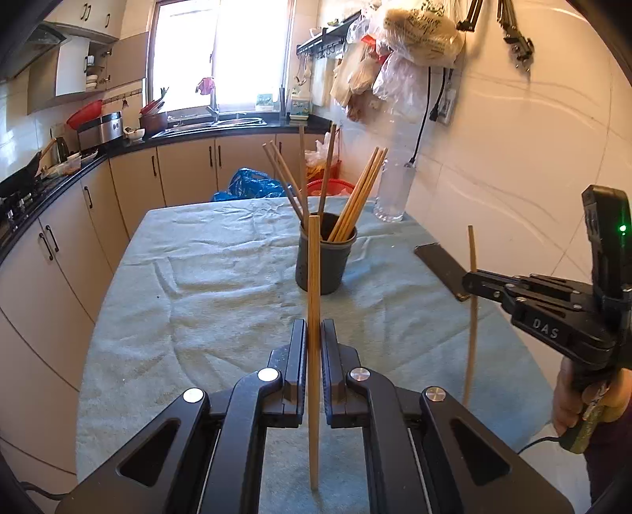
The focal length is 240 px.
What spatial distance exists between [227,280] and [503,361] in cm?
47.9

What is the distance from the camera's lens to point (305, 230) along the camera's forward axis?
327mm

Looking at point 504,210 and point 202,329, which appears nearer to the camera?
point 202,329

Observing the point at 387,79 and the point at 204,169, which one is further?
the point at 204,169

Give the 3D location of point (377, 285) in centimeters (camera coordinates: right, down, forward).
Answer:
(10.7, 3.8, 40.5)

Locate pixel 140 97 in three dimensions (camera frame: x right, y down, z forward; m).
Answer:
(-1.341, -1.285, 1.175)

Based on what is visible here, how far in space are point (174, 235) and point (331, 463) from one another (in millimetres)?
488

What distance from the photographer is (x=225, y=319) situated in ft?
1.033

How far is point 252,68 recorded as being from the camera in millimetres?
1428

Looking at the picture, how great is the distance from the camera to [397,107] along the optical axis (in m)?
0.633

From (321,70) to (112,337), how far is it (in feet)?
5.757

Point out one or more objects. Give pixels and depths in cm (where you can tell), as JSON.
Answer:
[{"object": "stick", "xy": [314, 277]}, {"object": "table", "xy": [205, 301], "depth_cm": 33.4}]

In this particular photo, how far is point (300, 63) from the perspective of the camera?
1391mm

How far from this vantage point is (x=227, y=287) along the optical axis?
36.3cm

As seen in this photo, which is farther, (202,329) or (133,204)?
(133,204)

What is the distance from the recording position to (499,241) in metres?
0.482

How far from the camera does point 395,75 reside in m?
0.574

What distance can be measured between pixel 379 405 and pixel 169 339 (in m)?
0.305
